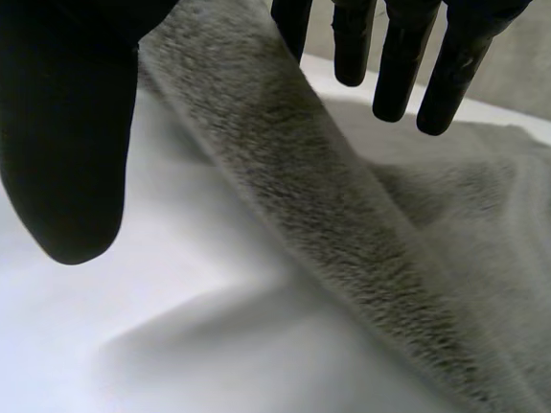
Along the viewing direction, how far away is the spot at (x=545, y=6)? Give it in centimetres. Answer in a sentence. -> The distance from the camera to the spot at (x=545, y=6) is 50.3 centimetres.
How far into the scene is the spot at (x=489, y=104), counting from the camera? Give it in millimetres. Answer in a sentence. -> In this image, the depth of the spot at (x=489, y=104) is roughly 580 millimetres.
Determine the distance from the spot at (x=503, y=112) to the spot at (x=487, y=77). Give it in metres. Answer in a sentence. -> The spot at (x=503, y=112) and the spot at (x=487, y=77) sit about 0.069 metres from each other.
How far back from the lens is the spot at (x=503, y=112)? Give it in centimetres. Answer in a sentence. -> The distance from the camera to the spot at (x=503, y=112) is 54.7 centimetres.
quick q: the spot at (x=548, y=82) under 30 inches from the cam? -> Yes
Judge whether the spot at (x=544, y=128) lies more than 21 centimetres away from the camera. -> Yes
